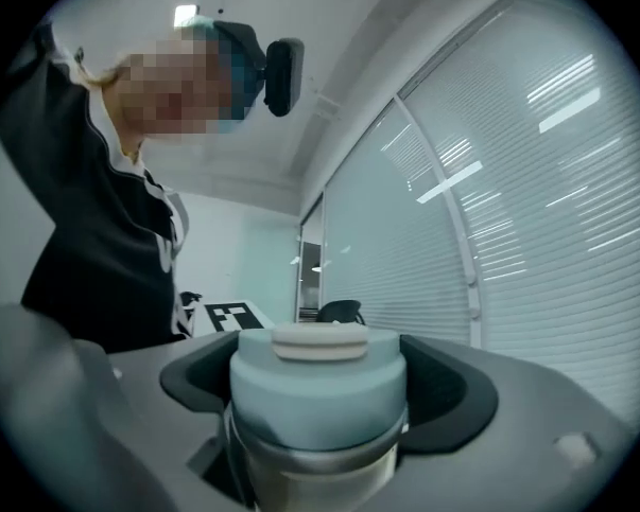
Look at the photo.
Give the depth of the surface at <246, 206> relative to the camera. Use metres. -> Approx. 2.23 metres
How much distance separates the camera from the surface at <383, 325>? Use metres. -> Approx. 0.68 metres
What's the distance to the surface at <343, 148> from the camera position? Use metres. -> Approx. 1.28 metres
